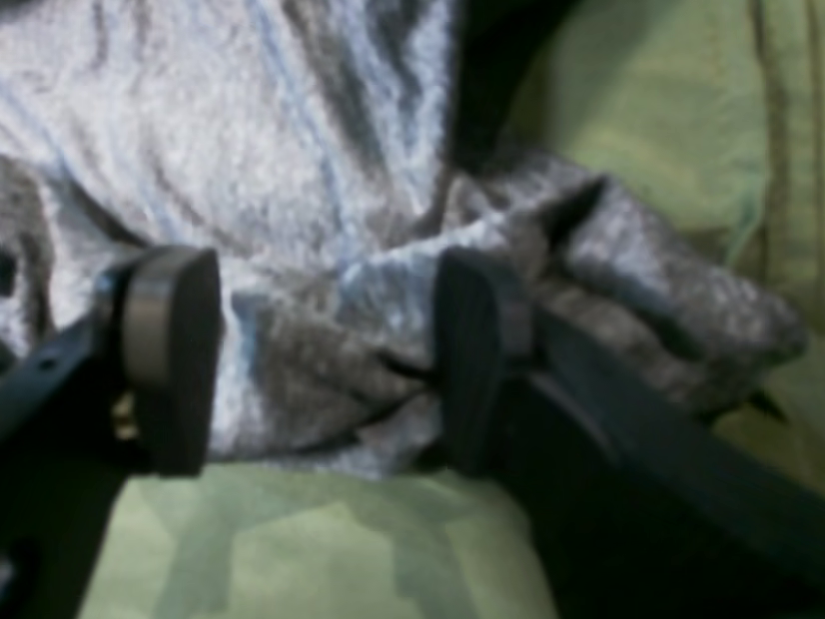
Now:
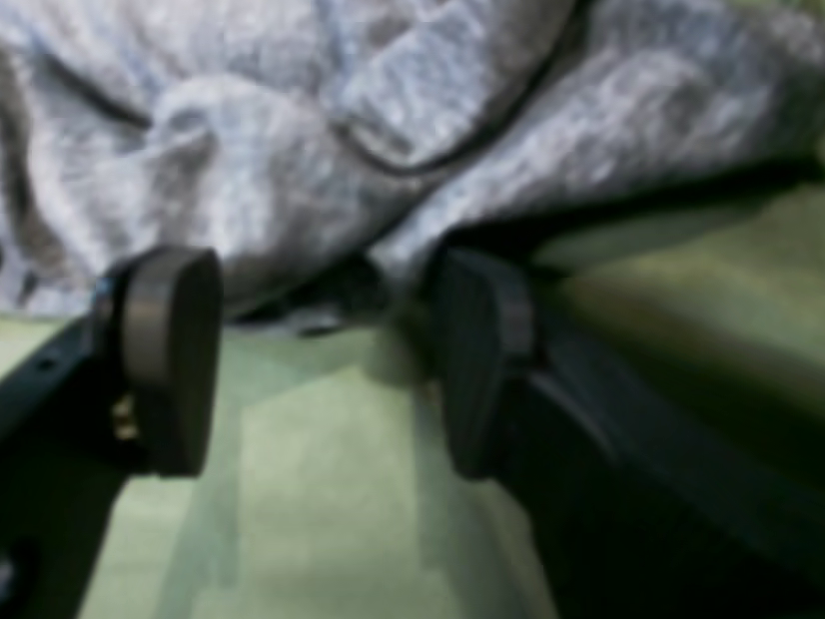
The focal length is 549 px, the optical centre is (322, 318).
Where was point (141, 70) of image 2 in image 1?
[158, 211]
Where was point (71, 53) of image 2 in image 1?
[94, 183]
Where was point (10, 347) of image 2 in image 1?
hidden
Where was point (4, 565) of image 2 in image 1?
on the gripper
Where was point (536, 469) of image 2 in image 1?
on the gripper
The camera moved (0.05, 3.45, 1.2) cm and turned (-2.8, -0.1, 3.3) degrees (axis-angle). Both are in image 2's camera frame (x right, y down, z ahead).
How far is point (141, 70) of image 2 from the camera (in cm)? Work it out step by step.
Same point in image 1: (158, 211)
Lens distortion: small
Without the rotation = (158, 211) rotated by (2.8, 0.1, -3.3) degrees = (151, 193)
Disparity in y = 193 − 70 = 123 px
Pixels from centre = 193 − 318 = -125 px
Depth = (focal length × move down − pixels from centre × move ahead) ÷ disparity = (549 × 3.45 − (-125) × 1.2) ÷ 123 = (1894.05 − (-150)) ÷ 123 = 2044.05 ÷ 123 = 16.6 cm
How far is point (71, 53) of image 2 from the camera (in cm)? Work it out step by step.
Same point in image 1: (94, 183)
Lens distortion: small
Without the rotation = (94, 183) rotated by (2.8, 0.1, -3.3) degrees = (84, 168)
Disparity in y = 168 − 53 = 115 px
Pixels from centre = 168 − 318 = -150 px
Depth = (focal length × move down − pixels from centre × move ahead) ÷ disparity = (549 × 3.45 − (-150) × 1.2) ÷ 115 = (1894.05 − (-180)) ÷ 115 = 2074.05 ÷ 115 = 18.0 cm
